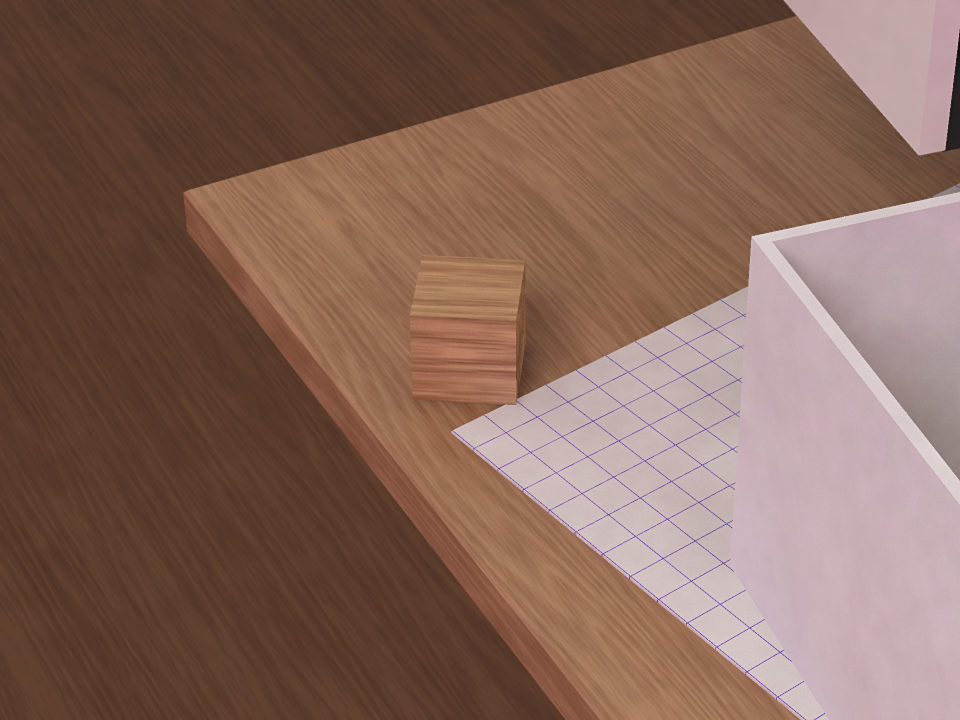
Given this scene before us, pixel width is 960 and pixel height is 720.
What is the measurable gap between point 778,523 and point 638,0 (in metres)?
1.90

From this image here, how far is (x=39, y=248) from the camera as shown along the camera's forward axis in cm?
242.6

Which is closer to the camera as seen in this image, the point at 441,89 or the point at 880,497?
the point at 880,497

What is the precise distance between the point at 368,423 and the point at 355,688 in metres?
0.83

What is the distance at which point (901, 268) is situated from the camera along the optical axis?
0.97 meters

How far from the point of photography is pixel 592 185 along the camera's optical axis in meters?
1.28

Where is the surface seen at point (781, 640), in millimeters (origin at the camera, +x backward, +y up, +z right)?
(-1005, -115, 124)

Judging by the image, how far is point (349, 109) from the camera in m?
2.63

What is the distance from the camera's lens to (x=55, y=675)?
1.95 metres

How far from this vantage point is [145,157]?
2.56 m

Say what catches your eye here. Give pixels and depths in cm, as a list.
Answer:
- cube (468,330): 111.2 cm

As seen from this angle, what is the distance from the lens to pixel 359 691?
1928mm

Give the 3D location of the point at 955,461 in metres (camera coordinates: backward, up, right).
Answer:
(-1.046, -0.043, 0.204)

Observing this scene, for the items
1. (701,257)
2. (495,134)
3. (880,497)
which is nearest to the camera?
(880,497)

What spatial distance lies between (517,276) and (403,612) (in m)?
0.90

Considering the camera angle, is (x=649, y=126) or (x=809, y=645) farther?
(x=649, y=126)

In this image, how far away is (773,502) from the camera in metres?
0.98

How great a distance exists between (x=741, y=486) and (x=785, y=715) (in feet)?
0.32
